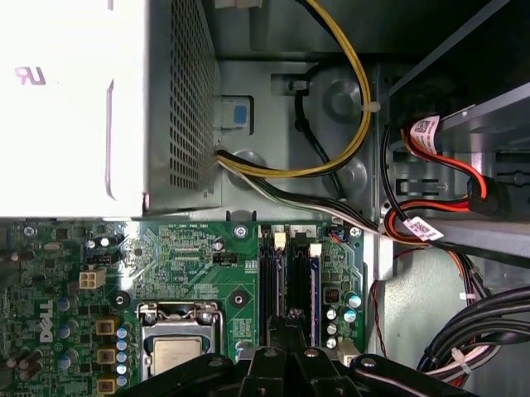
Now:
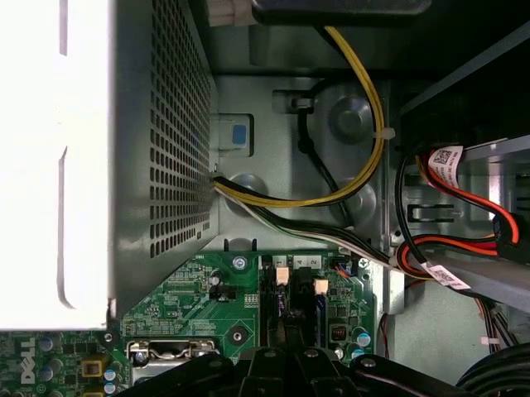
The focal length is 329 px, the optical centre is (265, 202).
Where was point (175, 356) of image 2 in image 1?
[181, 316]
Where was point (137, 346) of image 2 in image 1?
[146, 307]
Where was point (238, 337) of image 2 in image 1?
[239, 301]
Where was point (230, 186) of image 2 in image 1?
[232, 159]
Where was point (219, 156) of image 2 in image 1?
[222, 134]
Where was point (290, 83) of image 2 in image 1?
[287, 67]
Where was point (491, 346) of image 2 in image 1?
[468, 300]
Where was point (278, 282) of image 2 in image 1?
[276, 247]
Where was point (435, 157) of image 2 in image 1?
[415, 127]
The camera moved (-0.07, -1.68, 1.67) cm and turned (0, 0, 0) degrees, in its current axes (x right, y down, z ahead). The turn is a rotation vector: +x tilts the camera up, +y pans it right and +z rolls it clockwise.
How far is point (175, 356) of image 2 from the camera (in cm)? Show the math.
Same point in image 1: (181, 316)
Lens distortion: small
Without the rotation = (181, 316) rotated by (0, 0, 0) degrees = (181, 316)
Parallax in y = 316 − 356 = -40 px
Pixels from centre = 316 − 202 = 114 px
Depth = (focal length × move down − pixels from centre × move ahead) ÷ parallax = (329 × (-1.68) − 114 × 1.67) ÷ (-40) = (-552.72 − 190.38) ÷ (-40) = -743.1 ÷ (-40) = 18.6 cm
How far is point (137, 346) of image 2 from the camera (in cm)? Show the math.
Same point in image 1: (146, 307)
Lens distortion: small
Without the rotation = (146, 307) rotated by (0, 0, 0) degrees = (146, 307)
Parallax in y = 307 − 346 = -39 px
Pixels from centre = 307 − 202 = 105 px
Depth = (focal length × move down − pixels from centre × move ahead) ÷ parallax = (329 × (-1.68) − 105 × 1.67) ÷ (-39) = (-552.72 − 175.35) ÷ (-39) = -728.07 ÷ (-39) = 18.7 cm
